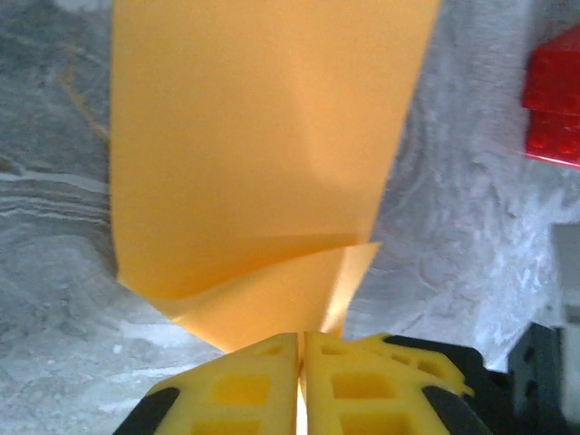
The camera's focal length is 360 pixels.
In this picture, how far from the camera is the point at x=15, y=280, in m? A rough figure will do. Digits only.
0.07
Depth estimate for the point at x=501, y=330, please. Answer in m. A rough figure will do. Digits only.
0.40
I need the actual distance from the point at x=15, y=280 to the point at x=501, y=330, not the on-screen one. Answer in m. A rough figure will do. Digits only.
0.45
